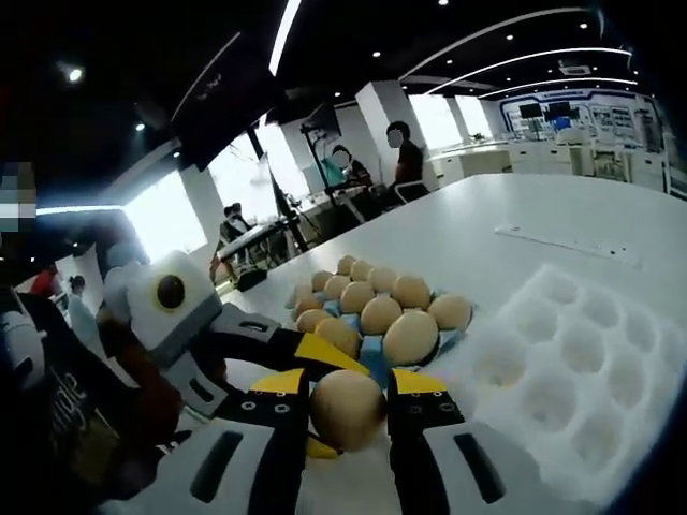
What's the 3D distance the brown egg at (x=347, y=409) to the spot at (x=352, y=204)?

227.5 cm.

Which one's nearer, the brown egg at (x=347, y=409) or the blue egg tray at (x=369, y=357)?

The brown egg.

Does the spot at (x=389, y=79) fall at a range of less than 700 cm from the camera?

Yes.

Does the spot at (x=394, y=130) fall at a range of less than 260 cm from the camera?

Yes.

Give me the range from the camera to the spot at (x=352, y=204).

225.3 cm.

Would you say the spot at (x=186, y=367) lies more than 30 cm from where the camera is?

No.

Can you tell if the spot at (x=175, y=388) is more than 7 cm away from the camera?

Yes.

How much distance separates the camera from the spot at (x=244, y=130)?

68.4 cm.

